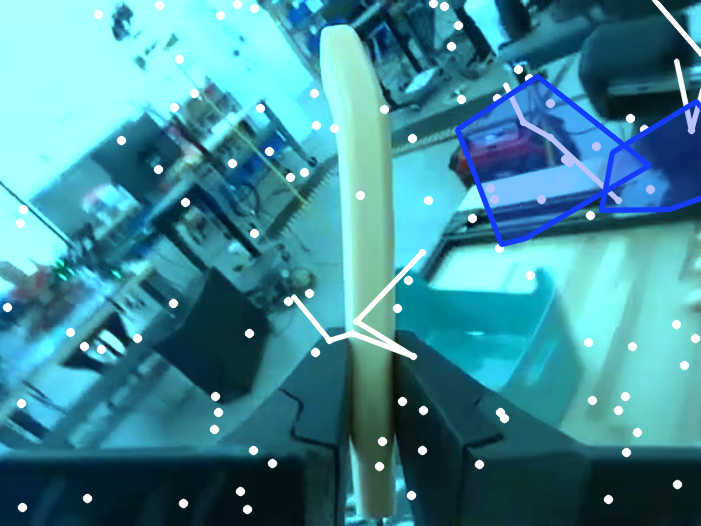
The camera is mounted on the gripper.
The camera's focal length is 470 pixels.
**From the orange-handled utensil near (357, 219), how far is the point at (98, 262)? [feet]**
11.3

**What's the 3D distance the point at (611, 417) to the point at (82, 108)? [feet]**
14.4

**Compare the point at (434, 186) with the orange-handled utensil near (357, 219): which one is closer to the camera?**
orange-handled utensil near (357, 219)

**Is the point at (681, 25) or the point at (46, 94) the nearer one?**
point at (681, 25)

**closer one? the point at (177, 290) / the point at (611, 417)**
point at (611, 417)

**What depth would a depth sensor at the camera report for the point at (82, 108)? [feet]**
12.4

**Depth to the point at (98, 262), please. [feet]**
10.2

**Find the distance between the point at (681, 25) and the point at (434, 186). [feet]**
9.9

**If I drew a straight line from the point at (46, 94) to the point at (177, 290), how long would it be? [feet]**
6.9

